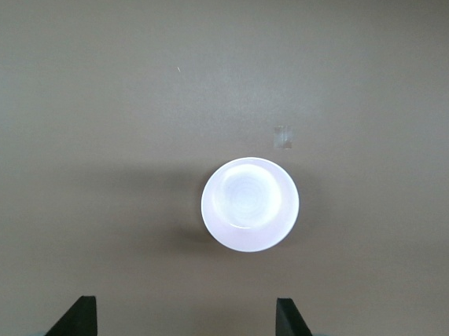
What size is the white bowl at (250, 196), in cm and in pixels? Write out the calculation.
Real span ≈ 12.2 cm
Opposite edges: (201, 204), (298, 204)
Apparent span = 298 − 201 = 97 px
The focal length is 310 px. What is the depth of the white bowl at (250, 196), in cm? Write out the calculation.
Distance = focal length × real span ÷ apparent span = 310 × 12.2 ÷ 97 = 39.0 cm
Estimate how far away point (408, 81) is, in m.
0.384
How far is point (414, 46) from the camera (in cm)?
37.6
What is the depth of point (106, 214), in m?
0.423
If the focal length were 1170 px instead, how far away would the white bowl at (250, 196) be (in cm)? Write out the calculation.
Distance = focal length × real span ÷ apparent span = 1170 × 12.2 ÷ 97 = 147.2 cm
